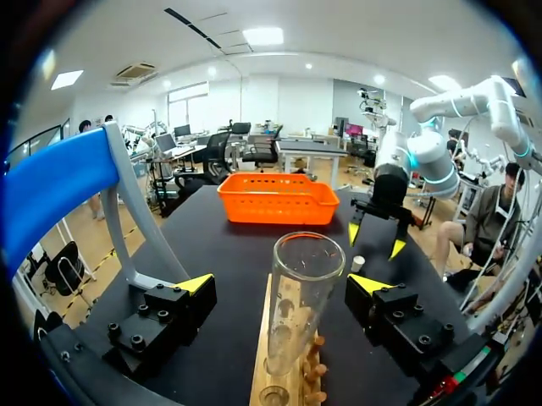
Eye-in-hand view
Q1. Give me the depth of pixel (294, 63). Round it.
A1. That's 3.1 meters.

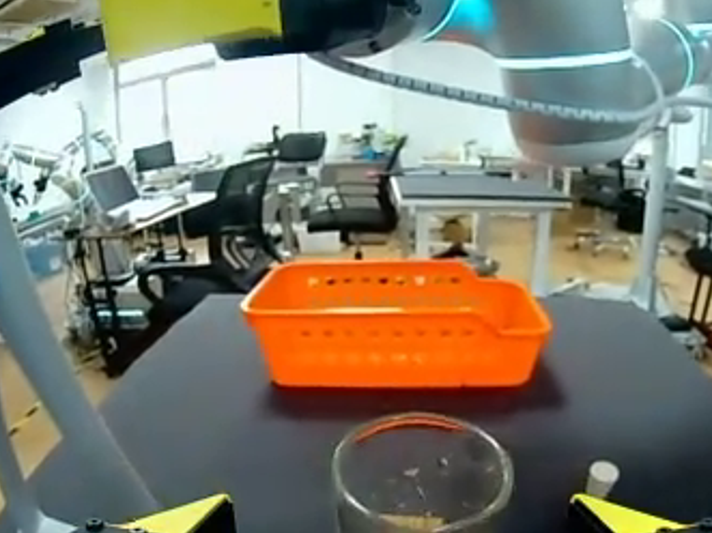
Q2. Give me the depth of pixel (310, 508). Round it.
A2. That's 0.3 meters.

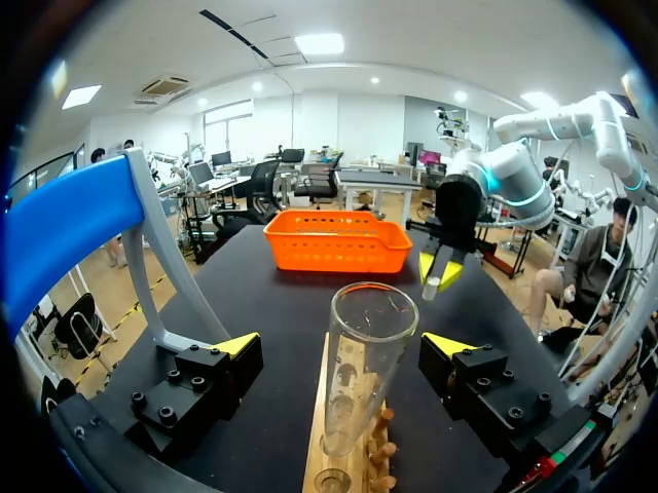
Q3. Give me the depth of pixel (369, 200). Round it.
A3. That's 3.5 meters.

